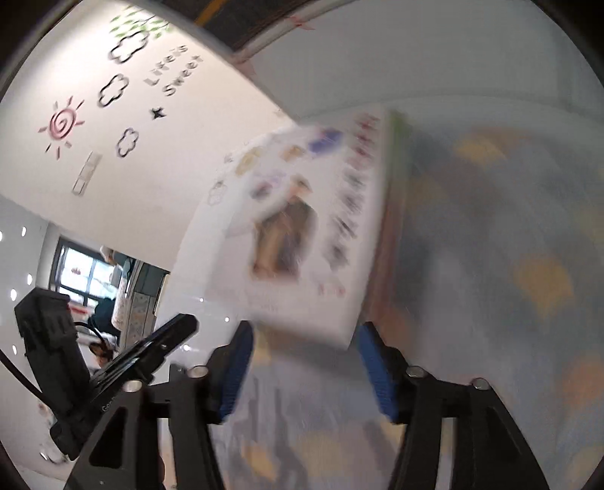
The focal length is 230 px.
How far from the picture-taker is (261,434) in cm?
18.9

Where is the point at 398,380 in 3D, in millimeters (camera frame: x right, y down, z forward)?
(32, 40, 69)

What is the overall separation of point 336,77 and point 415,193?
9.39 inches

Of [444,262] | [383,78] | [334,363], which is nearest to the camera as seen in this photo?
[444,262]

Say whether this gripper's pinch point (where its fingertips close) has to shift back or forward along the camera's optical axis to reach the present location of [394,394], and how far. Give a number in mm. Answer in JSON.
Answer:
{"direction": "back", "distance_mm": 63}

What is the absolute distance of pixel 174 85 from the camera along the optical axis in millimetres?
930

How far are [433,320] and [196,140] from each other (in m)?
1.469

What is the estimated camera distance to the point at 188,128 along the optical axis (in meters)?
1.086

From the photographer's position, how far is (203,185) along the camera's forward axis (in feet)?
4.099

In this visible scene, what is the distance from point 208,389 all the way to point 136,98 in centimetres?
151.4

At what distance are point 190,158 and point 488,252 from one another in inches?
56.36

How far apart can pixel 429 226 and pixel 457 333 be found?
0.079 m

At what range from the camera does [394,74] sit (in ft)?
0.714

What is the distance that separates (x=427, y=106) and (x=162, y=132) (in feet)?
4.441

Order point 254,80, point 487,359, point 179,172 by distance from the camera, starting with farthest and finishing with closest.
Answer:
point 179,172 → point 254,80 → point 487,359

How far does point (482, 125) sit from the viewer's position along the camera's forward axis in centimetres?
14.3

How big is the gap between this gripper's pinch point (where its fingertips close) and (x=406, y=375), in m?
0.069

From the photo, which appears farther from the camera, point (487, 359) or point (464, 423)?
point (487, 359)

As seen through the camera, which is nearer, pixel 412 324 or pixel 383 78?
pixel 412 324

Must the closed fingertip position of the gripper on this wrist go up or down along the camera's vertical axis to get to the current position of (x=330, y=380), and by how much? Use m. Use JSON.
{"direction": "down", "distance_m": 0.061}

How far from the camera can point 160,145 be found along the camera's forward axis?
3.289 feet

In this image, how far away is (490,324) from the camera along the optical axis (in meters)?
0.104

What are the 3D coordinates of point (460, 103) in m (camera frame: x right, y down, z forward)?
(0.168, -0.173, 0.165)

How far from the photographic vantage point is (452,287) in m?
0.128

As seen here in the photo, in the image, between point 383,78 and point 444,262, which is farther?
point 383,78

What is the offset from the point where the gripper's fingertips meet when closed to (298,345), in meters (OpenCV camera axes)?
(-0.008, 0.040, 0.080)

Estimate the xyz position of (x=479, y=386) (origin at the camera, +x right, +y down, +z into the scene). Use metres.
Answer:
(0.061, 0.043, 0.056)
